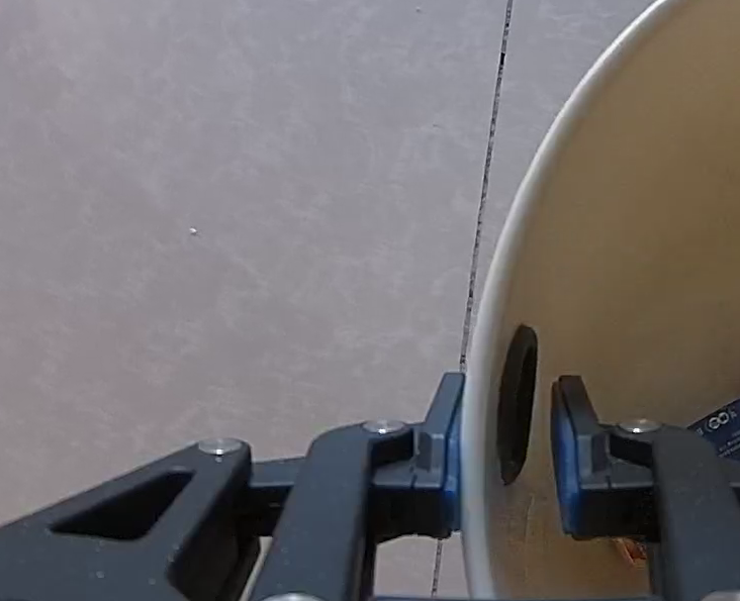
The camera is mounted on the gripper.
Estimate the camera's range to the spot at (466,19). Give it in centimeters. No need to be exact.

41 cm.

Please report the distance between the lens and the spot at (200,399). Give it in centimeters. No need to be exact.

39 cm.

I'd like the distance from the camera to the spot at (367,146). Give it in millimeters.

407 mm.

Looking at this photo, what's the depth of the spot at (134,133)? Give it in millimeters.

446 mm.

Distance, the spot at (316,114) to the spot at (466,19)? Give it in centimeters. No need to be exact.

10 cm.

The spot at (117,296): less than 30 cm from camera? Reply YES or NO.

NO.

